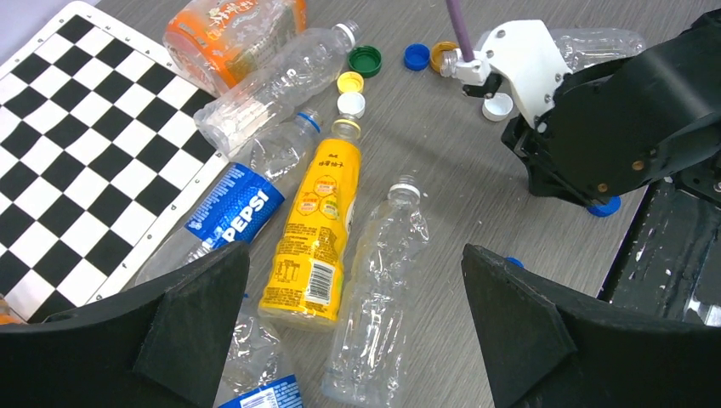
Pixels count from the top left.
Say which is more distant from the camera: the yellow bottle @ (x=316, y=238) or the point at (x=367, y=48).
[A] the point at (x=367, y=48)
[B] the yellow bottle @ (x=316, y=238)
[A]
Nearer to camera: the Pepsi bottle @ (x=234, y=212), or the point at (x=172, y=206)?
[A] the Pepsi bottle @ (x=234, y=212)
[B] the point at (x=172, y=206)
[A]
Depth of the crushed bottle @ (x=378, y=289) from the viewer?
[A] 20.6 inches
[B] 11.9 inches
[B]
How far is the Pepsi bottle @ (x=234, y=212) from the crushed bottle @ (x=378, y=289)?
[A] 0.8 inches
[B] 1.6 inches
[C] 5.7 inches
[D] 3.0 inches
[C]
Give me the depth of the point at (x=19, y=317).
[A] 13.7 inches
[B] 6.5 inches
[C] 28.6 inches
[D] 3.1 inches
[A]
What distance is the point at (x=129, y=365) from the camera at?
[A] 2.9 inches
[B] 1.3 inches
[A]
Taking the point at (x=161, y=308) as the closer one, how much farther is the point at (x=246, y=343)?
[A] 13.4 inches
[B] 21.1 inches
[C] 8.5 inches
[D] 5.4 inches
[C]
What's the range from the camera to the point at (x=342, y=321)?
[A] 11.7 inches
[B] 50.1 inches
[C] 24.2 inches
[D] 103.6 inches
[A]
